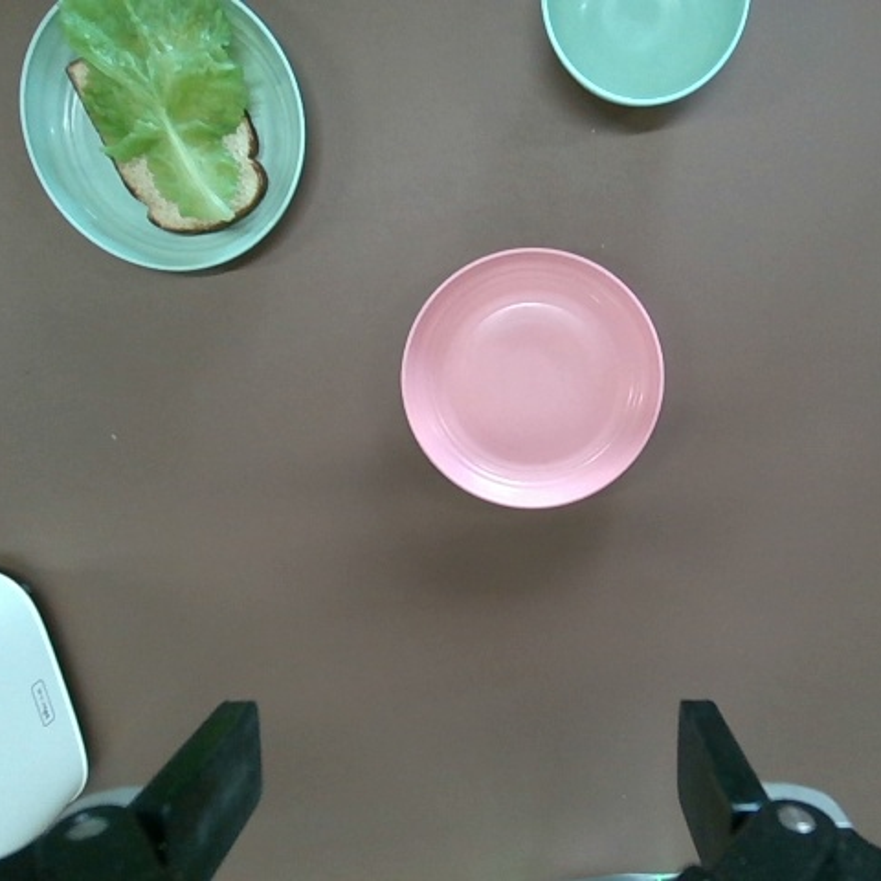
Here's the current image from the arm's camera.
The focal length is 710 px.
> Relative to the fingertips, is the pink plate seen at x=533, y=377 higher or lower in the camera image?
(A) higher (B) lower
A
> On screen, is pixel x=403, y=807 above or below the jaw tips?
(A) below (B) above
A
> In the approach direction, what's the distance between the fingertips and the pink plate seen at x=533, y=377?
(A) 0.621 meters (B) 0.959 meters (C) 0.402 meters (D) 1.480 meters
C
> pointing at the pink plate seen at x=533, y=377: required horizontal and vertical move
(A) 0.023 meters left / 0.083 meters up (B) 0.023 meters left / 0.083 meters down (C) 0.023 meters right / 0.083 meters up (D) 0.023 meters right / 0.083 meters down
C
